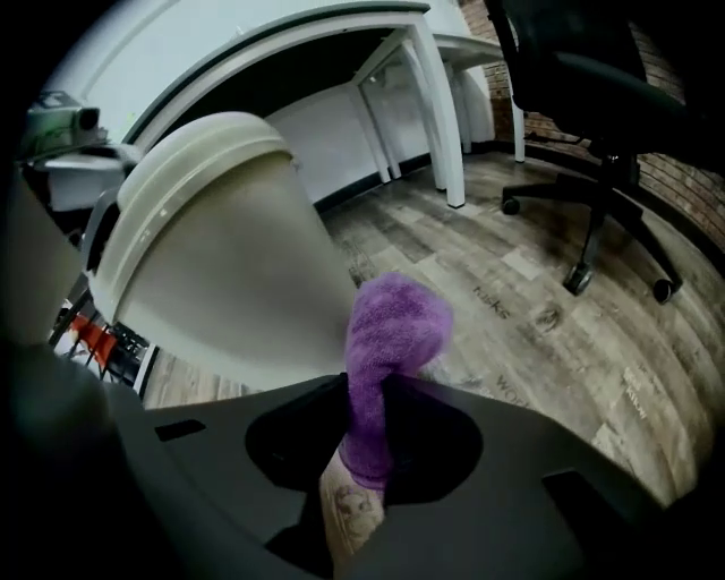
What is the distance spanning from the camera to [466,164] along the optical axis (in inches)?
36.42

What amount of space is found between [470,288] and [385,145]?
3.733ft

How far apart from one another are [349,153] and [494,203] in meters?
0.940

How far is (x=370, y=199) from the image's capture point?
0.994 meters

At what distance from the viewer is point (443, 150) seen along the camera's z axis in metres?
0.479

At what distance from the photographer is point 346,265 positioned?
622 millimetres

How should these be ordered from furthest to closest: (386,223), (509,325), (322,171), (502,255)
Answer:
(322,171)
(386,223)
(502,255)
(509,325)

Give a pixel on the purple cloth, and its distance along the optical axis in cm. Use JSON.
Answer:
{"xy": [385, 341], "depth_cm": 9.8}

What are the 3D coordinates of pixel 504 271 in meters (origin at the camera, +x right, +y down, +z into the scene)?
(0.354, -0.053, 0.365)

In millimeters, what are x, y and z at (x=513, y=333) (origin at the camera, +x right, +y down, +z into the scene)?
(295, 83, 274)

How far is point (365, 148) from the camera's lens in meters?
0.967

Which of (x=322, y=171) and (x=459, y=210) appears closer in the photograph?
(x=459, y=210)

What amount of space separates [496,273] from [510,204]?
327 millimetres

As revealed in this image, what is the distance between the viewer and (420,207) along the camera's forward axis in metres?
0.713

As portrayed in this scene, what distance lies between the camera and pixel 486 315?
32.1 centimetres

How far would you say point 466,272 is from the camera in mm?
410

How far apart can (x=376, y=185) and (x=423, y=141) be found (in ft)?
1.688

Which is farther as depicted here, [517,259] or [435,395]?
[517,259]
